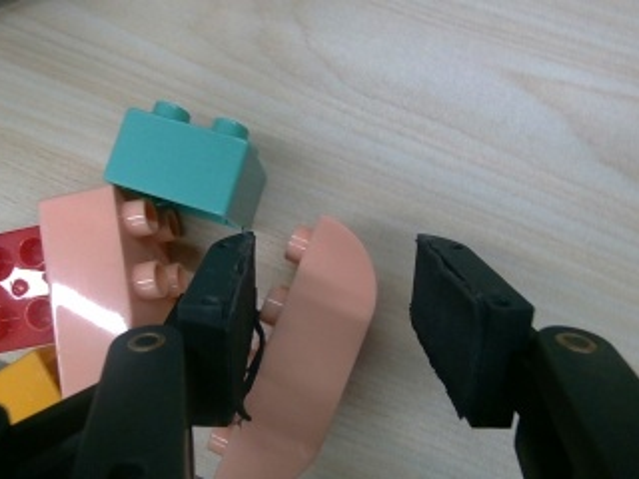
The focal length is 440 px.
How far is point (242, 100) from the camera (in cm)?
13.6
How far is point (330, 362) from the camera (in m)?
0.086
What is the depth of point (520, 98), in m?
0.130
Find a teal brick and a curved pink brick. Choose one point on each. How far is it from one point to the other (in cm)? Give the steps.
Teal brick: pixel (186, 164), depth ~ 10.2 cm
Curved pink brick: pixel (316, 350), depth ~ 8.6 cm
Gap in the image plane ~ 5.0 cm
Depth gap = 10.2 - 8.6 = 1.6 cm
Total distance = sqrt(gap in the image plane**2 + depth gap**2) = sqrt(5.0**2 + 1.6**2) = 5.2 cm
